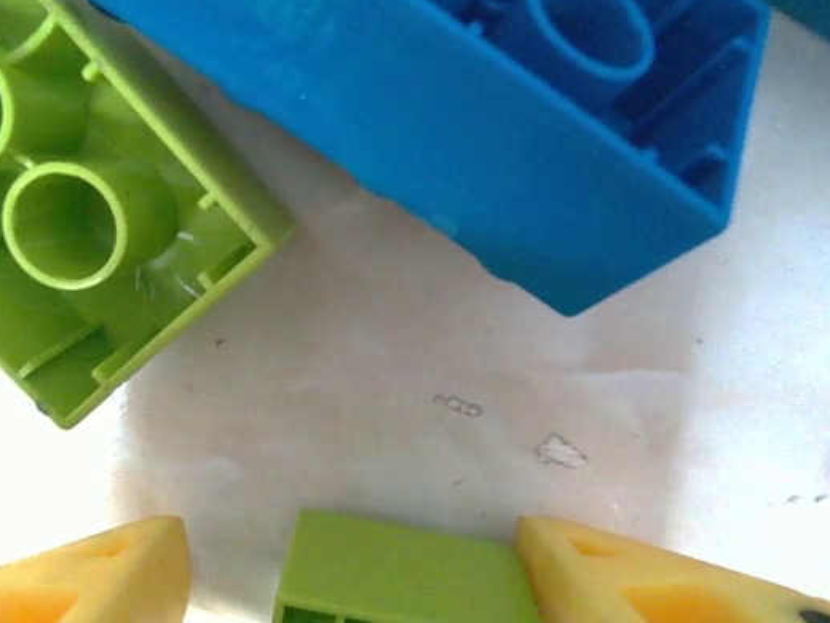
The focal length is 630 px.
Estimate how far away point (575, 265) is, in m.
0.06
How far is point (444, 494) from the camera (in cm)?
9.1
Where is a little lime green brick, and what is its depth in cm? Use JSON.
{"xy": [403, 583], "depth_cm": 7.9}
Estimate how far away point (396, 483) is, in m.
0.09
